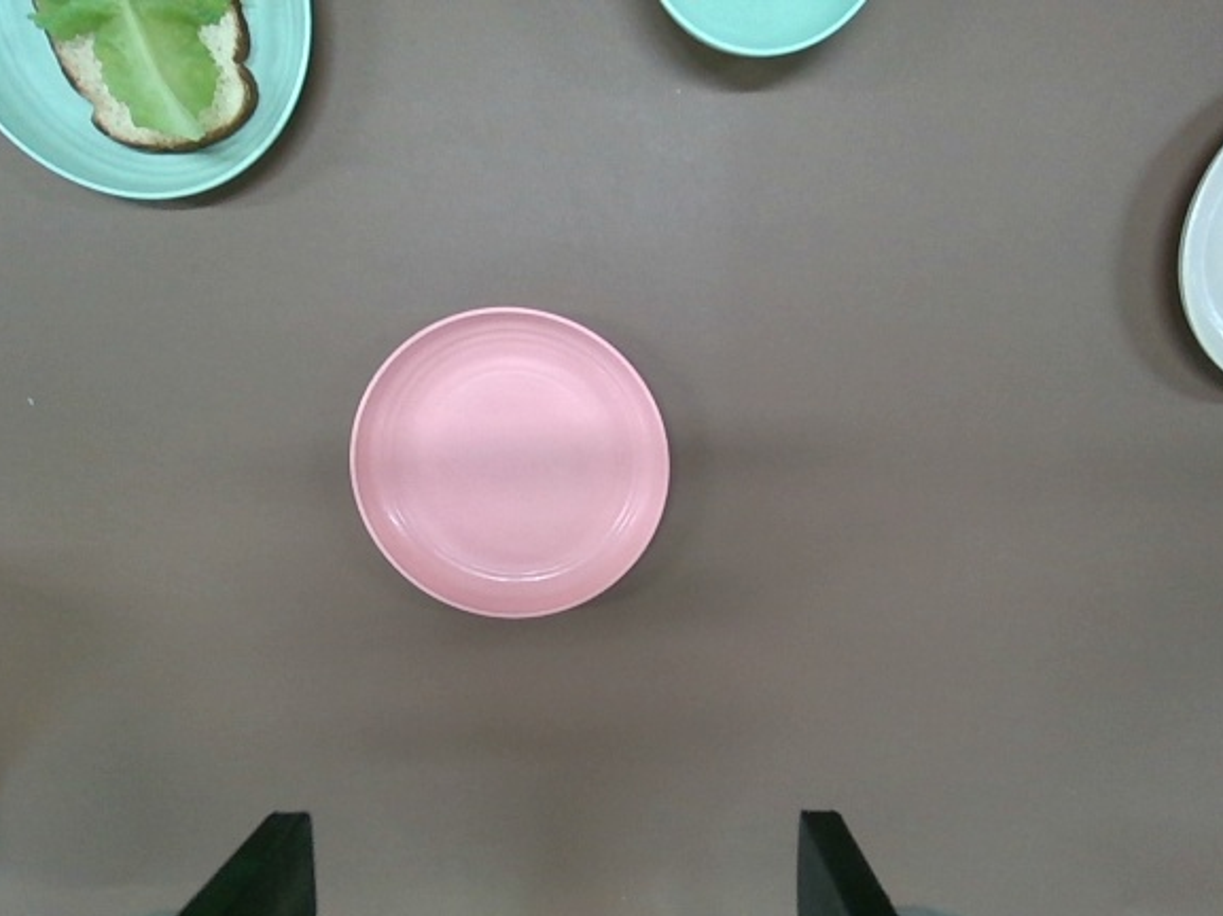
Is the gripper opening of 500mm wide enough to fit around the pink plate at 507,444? yes
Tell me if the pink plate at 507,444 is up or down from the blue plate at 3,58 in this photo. down
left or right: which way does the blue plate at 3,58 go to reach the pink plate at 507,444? right
